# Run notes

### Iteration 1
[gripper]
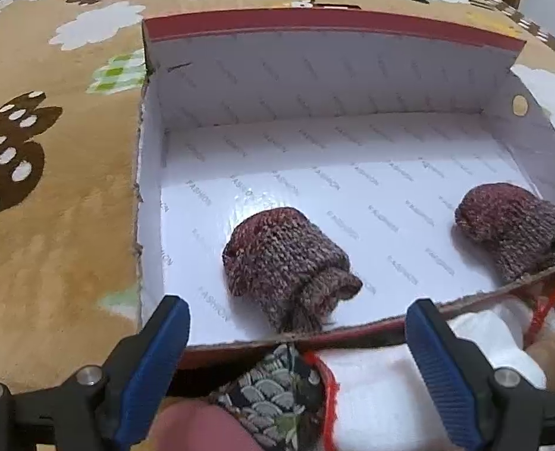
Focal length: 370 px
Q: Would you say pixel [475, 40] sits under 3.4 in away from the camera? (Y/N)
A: N
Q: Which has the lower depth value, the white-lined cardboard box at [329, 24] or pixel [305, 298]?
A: Pixel [305, 298], it seems.
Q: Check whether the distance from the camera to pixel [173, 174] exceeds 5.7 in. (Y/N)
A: Y

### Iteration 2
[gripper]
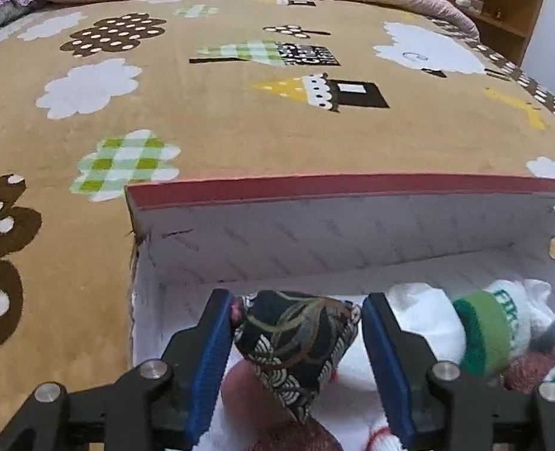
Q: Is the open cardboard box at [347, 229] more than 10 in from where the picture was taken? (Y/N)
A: N
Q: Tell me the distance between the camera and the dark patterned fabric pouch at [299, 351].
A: 4.1 in, roughly.
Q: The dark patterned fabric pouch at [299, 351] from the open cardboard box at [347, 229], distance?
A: That's roughly 4.0 in.
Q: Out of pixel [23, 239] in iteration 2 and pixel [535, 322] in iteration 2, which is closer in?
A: That would be pixel [535, 322] in iteration 2.

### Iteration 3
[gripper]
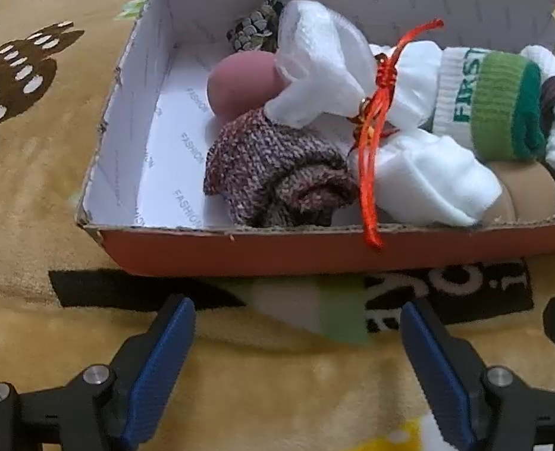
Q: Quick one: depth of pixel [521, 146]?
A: Estimated at 4.9 in.
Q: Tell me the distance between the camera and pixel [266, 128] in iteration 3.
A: Close to 4.7 in.
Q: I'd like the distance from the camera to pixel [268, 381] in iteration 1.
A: Depth: 5.1 in.
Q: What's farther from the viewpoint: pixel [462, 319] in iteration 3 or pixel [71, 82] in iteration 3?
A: The more distant is pixel [71, 82] in iteration 3.
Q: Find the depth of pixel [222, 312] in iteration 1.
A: Roughly 7.1 in from the viewpoint.
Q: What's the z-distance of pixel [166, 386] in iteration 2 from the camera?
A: Looks like 3.0 in.
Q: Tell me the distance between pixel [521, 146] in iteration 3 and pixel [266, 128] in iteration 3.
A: It comes to 4.1 in.
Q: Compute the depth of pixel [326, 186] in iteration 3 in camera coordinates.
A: It's roughly 4.3 in from the lens.
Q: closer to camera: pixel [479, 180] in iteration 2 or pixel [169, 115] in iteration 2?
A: Pixel [479, 180] in iteration 2 is the nearer one.
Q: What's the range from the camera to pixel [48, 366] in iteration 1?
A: Approximately 6.3 in.
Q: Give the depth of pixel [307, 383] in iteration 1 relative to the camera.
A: 5.1 in or so.
